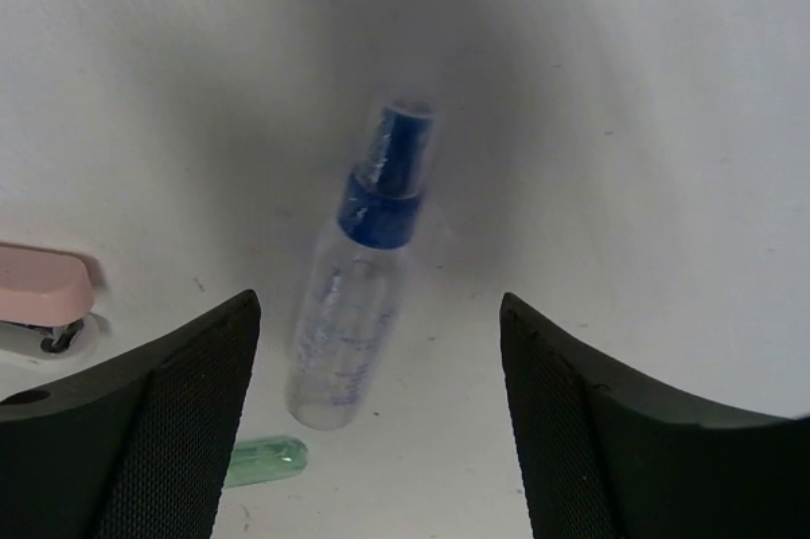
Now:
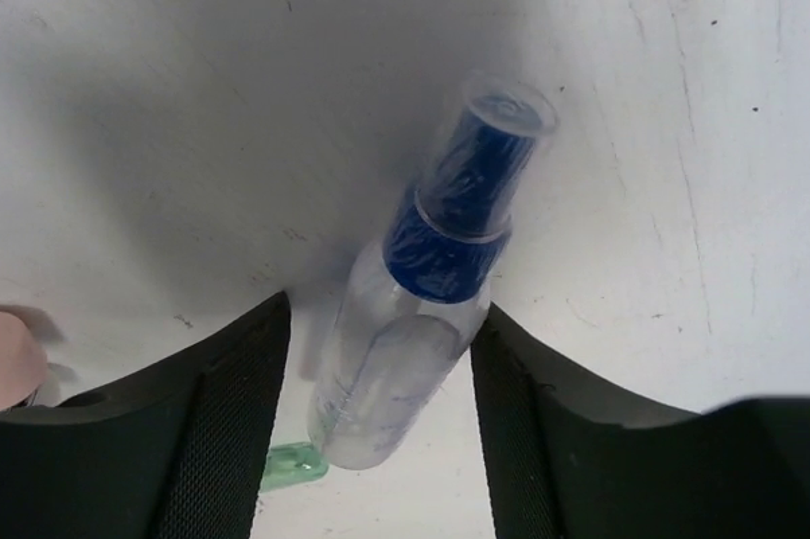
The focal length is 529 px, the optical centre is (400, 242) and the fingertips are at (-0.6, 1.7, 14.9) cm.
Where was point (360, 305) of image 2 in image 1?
[320, 263]
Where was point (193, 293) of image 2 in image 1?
[207, 258]
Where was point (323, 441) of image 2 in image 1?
[295, 411]
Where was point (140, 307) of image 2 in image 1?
[168, 267]
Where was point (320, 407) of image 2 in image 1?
[294, 378]
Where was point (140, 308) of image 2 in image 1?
[168, 268]
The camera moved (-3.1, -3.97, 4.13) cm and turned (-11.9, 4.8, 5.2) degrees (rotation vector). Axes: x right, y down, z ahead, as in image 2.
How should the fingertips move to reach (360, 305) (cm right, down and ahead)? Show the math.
Match in image 1: (320, 263)
Lens distortion: small
Without the rotation = (320, 263) rotated by (11.9, -4.8, -5.2) degrees = (270, 161)
Shift in y = 161 - 305 = -144 px
Pixels from centre = 161 - 242 = -81 px
Depth = (focal length × move down - pixels from centre × move ahead) / shift = (529 × (-3.97) - (-81) × 4.13) / (-144) = (-2100.13 - (-334.53)) / (-144) = -1765.6 / (-144) = 12.3 cm
Right of the camera = (x - centre x) × depth / focal length = (360 - 400) × 12.3 / 529 = -0.9 cm
Down from the camera = (y - centre y) × depth / focal length = (305 - 242) × 12.3 / 529 = 1.5 cm
From the fingertips = (right, down, depth) - fingertips = (-0.9, 1.5, 12.3) - (-0.6, 1.7, 14.9) = (-0.3, -0.2, -2.6) cm
If I closed now, would that point be between the fingertips? no
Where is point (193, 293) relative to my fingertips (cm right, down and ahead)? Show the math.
Match in image 1: (207, 258)
Lens distortion: small
Without the rotation = (207, 258) rotated by (11.9, -4.8, -5.2) degrees = (150, 166)
Shift in y = 166 - 293 = -127 px
Pixels from centre = 166 - 242 = -76 px
Depth = (focal length × move down - pixels from centre × move ahead) / shift = (529 × (-3.97) - (-76) × 4.13) / (-127) = (-2100.13 - (-313.88)) / (-127) = -1786.25 / (-127) = 14.1 cm
Right of the camera = (x - centre x) × depth / focal length = (193 - 400) × 14.1 / 529 = -5.5 cm
Down from the camera = (y - centre y) × depth / focal length = (293 - 242) × 14.1 / 529 = 1.4 cm
From the fingertips = (right, down, depth) - fingertips = (-5.5, 1.4, 14.1) - (-0.6, 1.7, 14.9) = (-4.9, -0.3, -0.8) cm
If I closed now, would that point be between the fingertips? maybe
